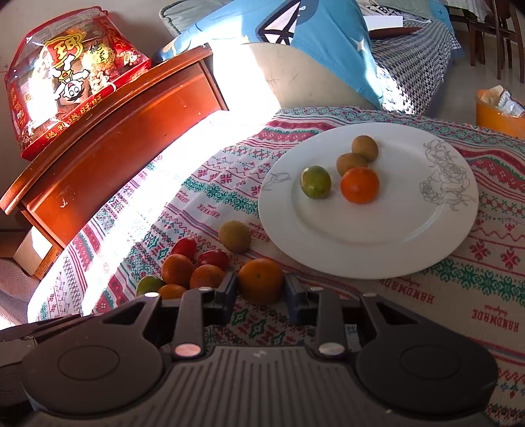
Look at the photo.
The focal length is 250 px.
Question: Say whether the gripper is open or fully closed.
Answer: Open, with a gap between its fingers

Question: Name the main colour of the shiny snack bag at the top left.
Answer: Mostly red

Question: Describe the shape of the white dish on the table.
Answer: The white dish is a rounded, shallow bowl.

Question: Could you estimate how far the green fruit at [316, 182] is from the camera? (in mm)
Answer: 205 mm

Question: What width must the gripper clear to close on the green fruit at [316, 182]? (in mm)
Answer: 29 mm

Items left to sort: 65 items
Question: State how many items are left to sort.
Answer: There are 65 items left to sort.

